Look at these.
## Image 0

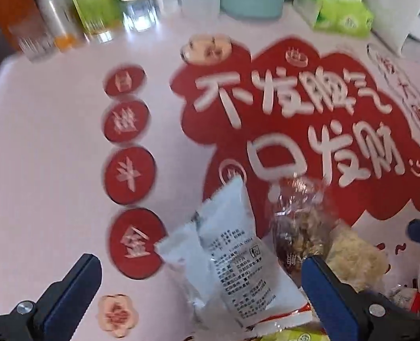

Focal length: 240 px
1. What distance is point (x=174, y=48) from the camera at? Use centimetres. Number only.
30.9
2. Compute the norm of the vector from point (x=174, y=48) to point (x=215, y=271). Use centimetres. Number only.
29.3
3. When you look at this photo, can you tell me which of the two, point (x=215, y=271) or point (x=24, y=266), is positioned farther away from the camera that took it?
point (x=24, y=266)
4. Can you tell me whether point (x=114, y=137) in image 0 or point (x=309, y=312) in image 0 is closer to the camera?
point (x=309, y=312) in image 0
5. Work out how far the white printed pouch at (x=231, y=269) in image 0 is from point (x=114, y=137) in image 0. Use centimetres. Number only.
18.1
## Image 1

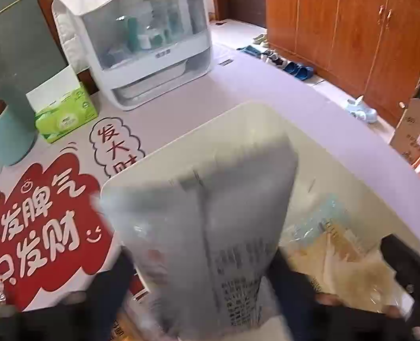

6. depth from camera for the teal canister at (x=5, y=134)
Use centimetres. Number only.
38.4
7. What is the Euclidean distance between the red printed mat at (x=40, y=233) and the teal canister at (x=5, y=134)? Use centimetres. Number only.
25.4
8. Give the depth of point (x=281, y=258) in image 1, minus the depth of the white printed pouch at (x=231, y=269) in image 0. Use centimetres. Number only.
-3.8
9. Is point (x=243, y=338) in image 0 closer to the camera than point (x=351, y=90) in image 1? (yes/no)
yes
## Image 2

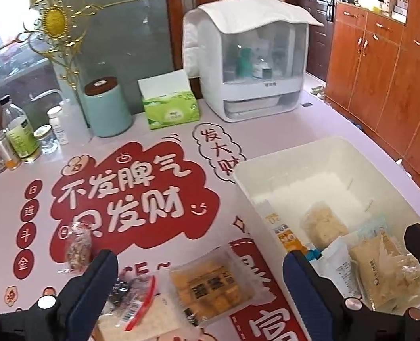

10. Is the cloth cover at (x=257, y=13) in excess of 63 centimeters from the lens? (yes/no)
no
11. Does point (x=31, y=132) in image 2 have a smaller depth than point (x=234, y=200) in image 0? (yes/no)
no
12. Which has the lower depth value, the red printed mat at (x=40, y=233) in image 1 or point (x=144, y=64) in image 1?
red printed mat at (x=40, y=233) in image 1
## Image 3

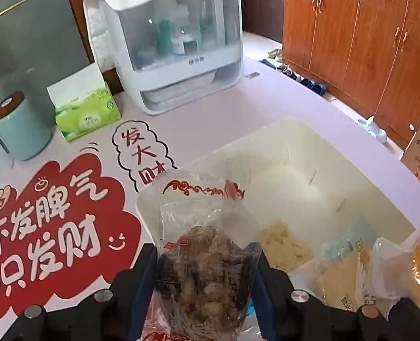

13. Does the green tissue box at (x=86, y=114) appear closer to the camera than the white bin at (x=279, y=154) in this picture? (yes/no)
no
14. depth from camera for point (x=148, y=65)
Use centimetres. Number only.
39.0
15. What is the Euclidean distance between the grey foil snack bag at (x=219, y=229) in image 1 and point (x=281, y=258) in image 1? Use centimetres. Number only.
4.0
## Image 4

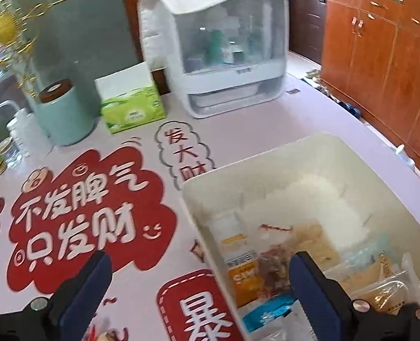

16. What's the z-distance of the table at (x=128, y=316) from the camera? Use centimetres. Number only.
24.6
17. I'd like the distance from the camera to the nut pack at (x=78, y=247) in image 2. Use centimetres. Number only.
32.2
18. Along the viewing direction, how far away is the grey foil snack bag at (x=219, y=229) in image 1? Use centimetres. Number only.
7.9
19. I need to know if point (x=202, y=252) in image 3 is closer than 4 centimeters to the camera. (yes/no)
no
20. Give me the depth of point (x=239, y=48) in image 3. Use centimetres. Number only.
46.1
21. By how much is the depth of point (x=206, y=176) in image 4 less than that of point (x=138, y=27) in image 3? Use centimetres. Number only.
5.9
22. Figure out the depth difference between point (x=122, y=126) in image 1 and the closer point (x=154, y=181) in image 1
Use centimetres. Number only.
15.3
